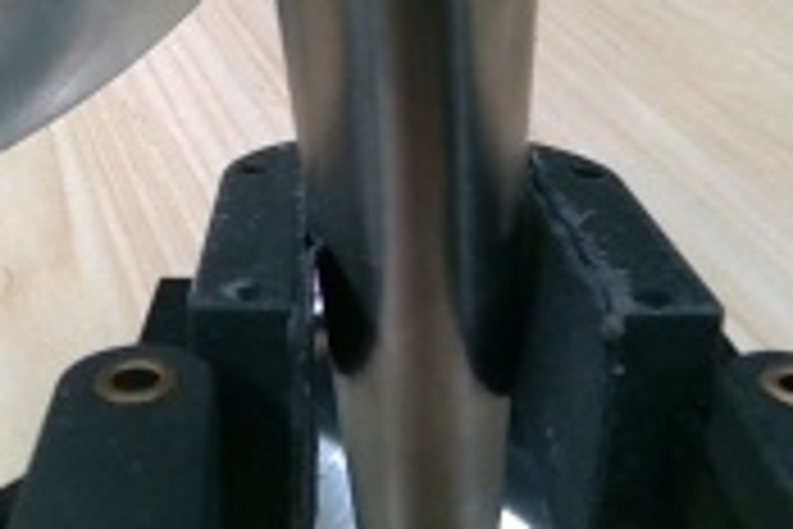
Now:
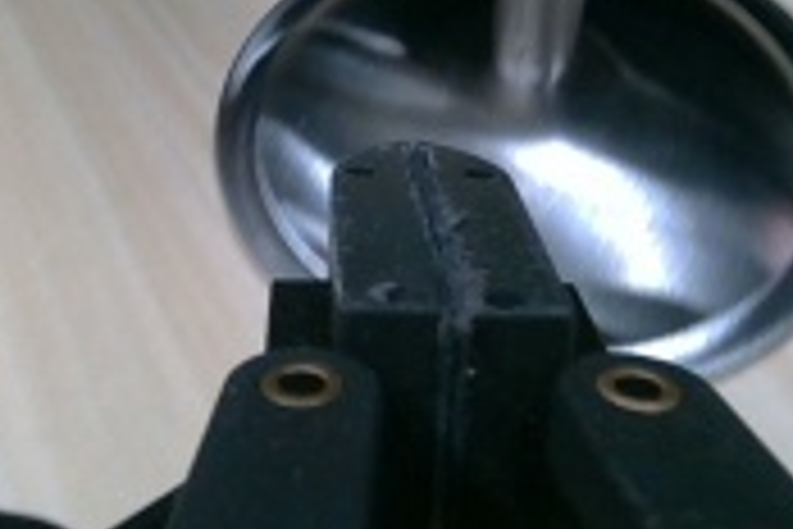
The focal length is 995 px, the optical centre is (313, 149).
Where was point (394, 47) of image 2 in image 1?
hidden
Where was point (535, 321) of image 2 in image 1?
on the gripper
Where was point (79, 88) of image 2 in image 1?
out of view
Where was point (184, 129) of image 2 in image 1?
out of view
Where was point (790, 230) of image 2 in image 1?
out of view
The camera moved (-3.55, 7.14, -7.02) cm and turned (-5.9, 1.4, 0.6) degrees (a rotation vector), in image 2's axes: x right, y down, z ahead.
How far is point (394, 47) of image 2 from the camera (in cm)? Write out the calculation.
In image 1: hidden, so can't triangulate
Estimated depth ~ 24.3 cm
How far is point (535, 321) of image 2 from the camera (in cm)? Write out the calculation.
In image 1: it moves with the camera, so can't triangulate
Estimated depth ~ 7.1 cm
